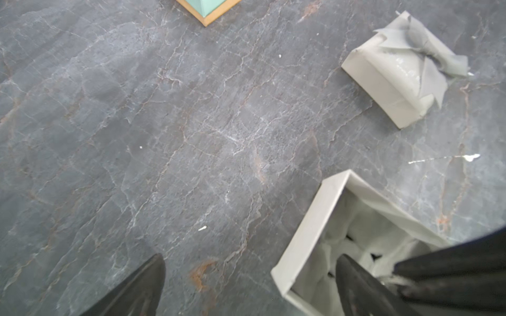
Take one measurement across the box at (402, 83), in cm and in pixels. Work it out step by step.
Real size ≈ 6.9 cm
Endpoints: (364, 43), (428, 110)
Size in pixels = √((428 − 364)² + (110 − 43)²) = 93 px
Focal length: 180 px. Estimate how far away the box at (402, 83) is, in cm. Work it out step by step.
Distance = focal length × real size ÷ size in pixels = 180 × 6.9 ÷ 93 = 13.4 cm
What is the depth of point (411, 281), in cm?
7.1
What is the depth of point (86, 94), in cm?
13.8
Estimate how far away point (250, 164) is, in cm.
13.4
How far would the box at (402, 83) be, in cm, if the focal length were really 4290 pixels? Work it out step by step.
Distance = focal length × real size ÷ size in pixels = 4290 × 6.9 ÷ 93 = 318.3 cm
